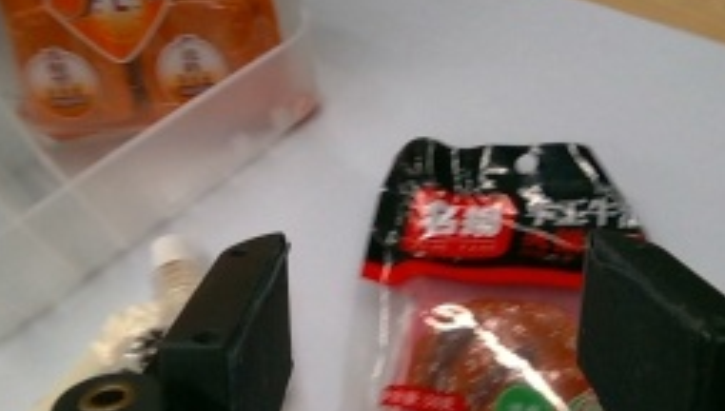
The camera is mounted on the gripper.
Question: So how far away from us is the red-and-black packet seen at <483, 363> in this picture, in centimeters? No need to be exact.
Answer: ~19 cm

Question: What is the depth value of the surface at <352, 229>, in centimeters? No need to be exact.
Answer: ~28 cm

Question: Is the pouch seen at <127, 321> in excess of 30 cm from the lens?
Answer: No

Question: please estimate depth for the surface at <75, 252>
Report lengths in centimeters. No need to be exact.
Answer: ~28 cm

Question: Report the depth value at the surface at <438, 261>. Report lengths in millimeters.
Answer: ~233 mm

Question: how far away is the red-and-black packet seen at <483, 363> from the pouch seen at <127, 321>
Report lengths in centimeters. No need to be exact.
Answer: ~15 cm

